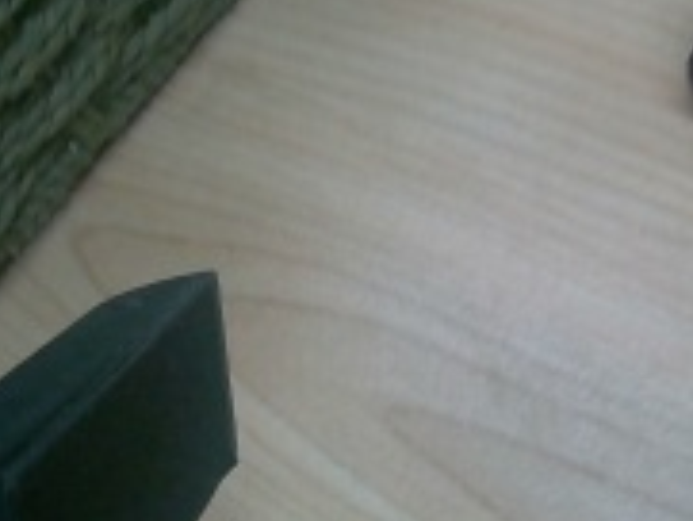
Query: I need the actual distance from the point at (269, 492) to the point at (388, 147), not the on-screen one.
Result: 0.06 m
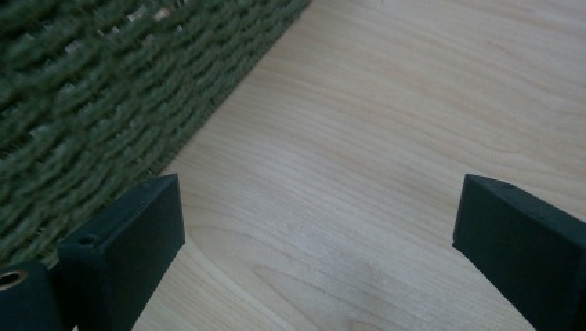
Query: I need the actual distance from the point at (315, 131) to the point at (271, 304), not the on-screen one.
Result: 0.10 m
